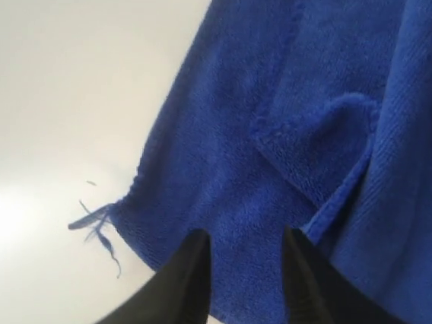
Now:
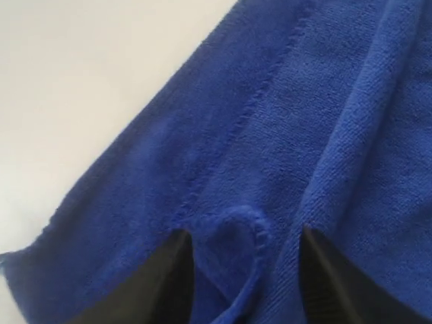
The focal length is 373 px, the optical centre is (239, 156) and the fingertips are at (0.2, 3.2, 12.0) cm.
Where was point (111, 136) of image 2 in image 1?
[168, 85]
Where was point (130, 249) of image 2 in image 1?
[214, 182]
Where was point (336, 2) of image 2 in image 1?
out of view
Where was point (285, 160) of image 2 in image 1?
[350, 58]
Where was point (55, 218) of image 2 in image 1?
[141, 167]
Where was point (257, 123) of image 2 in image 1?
[310, 26]
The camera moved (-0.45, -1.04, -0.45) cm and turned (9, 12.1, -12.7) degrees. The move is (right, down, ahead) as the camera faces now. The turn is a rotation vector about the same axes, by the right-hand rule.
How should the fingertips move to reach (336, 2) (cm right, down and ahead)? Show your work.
Same point in image 1: out of view, so can't triangulate
Estimated depth ≈ 18.2 cm
Right of the camera = (x - centre x) · depth / focal length = (336 - 239) · 18.2 / 373 = 4.7 cm
Down from the camera = (y - centre y) · depth / focal length = (2 - 156) · 18.2 / 373 = -7.5 cm
From the fingertips = (right, down, depth) - fingertips = (4.7, -7.5, 18.2) - (0.2, 3.2, 12.0) = (4.5, -10.7, 6.2) cm
Between the fingers? no
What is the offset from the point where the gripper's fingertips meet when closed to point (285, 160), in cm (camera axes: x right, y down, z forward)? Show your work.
Same point in image 1: (350, 58)
Lens distortion: small
Without the rotation = (350, 58) rotated by (-9, -12.1, 12.7) degrees = (278, 138)
Disparity in y = 138 - 160 = -22 px
Pixels from centre = 138 - 156 = -18 px
Depth = (focal length · move down - pixels from centre · move ahead) / disparity = (373 · (-1.04) - (-18) · (-0.45)) / (-22) = (-387.92 - 8.1) / (-22) = -396.02 / (-22) = 18.0 cm
Right of the camera = (x - centre x) · depth / focal length = (285 - 239) · 18.0 / 373 = 2.2 cm
Down from the camera = (y - centre y) · depth / focal length = (160 - 156) · 18.0 / 373 = 0.2 cm
From the fingertips = (right, down, depth) - fingertips = (2.2, 0.2, 18.0) - (0.2, 3.2, 12.0) = (2.0, -3.0, 6.0) cm
Between the fingers? no
